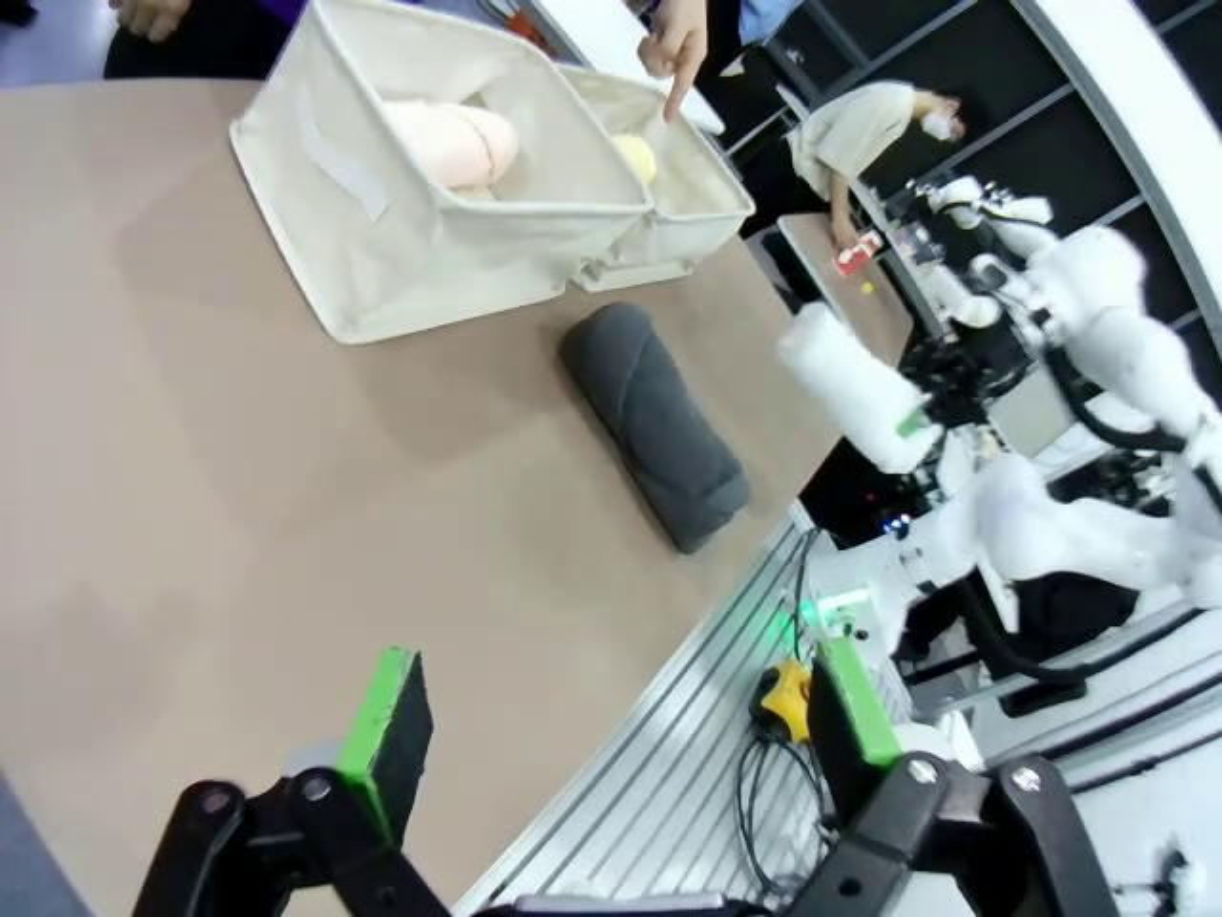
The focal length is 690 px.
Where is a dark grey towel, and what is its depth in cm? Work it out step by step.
Pixel: (690, 476)
Edges: (590, 317), (721, 526)
Size in the image = √((721 − 590)² + (526 − 317)²) = 247 px
Actual size ≈ 20.6 cm
Depth = focal length × actual size / size in the image = 690 × 20.6 / 247 = 57.5 cm
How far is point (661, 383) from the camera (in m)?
0.570
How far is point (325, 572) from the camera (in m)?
0.358
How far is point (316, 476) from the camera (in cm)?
38.0
